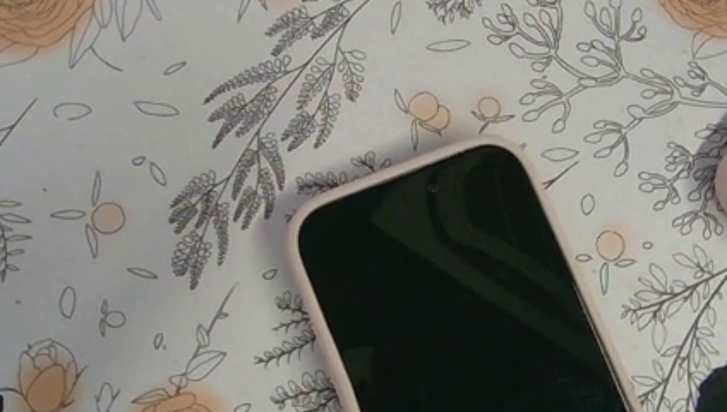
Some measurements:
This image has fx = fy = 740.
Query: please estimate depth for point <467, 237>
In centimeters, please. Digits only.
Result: 21.2
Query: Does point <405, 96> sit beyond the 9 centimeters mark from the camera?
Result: Yes
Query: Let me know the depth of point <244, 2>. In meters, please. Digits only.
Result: 0.224
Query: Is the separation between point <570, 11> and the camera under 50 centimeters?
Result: Yes
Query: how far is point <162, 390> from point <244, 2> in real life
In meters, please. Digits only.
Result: 0.116
